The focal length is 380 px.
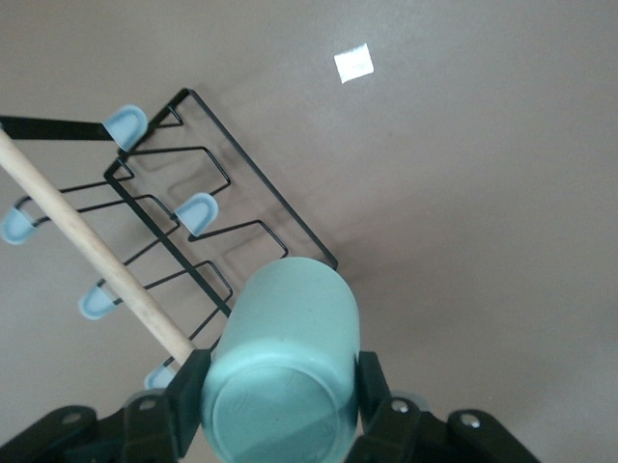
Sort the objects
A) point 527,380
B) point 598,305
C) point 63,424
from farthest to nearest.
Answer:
point 527,380 > point 598,305 > point 63,424

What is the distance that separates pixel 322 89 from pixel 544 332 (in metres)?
0.323

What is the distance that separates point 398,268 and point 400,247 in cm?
2.2

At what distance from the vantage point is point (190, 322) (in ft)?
1.415

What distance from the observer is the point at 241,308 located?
0.554 ft

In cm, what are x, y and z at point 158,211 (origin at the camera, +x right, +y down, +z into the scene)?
(-16.5, -2.3, 40.2)

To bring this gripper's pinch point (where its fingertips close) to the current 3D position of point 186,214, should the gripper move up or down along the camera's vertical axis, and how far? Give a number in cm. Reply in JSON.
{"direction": "up", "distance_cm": 7.2}

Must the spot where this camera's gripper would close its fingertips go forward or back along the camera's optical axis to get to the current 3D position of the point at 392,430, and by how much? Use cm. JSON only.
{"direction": "back", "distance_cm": 6.3}

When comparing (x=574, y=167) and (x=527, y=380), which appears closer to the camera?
(x=574, y=167)

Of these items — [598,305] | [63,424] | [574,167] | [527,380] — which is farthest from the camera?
[527,380]

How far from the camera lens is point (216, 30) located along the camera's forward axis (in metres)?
0.347

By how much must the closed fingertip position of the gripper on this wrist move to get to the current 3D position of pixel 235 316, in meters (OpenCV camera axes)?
(-0.023, -0.022, 0.002)

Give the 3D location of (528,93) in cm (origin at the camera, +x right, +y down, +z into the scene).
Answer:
(18.8, -12.1, 32.0)

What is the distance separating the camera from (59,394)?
1.613 ft

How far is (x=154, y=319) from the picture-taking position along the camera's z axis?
9.18 inches

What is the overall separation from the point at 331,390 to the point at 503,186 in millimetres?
289

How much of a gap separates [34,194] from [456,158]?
1.079ft

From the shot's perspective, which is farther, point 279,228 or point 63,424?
point 279,228

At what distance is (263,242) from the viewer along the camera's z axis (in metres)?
0.393

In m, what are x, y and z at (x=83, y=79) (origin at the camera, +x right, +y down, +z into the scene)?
(-0.234, -0.157, 0.379)

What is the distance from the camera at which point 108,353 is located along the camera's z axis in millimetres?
462

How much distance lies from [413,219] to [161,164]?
26.3 cm

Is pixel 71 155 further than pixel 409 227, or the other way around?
pixel 71 155

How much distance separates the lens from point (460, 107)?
13.05 inches

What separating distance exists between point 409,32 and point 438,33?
0.025 meters

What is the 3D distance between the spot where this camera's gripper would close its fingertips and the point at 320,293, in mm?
37

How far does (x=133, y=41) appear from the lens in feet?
1.187
